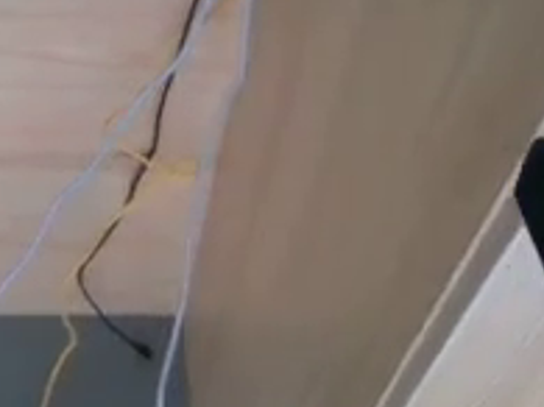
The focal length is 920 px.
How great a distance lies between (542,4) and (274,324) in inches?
18.66

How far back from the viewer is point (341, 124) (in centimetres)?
67.9

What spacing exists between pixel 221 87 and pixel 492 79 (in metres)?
0.579

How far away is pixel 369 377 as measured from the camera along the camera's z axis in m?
0.611

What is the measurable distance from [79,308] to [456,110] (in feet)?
2.897

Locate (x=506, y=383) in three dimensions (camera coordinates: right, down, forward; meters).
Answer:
(0.125, 0.099, 0.539)

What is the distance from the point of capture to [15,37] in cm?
93.5

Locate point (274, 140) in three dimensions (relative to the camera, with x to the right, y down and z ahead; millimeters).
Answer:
(0, -55, 847)

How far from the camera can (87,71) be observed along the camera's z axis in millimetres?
981

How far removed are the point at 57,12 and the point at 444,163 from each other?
0.538 metres

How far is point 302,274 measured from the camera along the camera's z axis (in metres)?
0.763

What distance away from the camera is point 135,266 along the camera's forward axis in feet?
4.031

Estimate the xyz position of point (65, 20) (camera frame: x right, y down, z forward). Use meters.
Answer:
(-0.211, -0.186, 0.930)

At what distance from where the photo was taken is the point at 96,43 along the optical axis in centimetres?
95.7

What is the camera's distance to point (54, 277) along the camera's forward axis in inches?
48.44

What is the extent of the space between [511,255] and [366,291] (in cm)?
18.0

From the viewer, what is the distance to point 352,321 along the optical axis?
2.132 ft
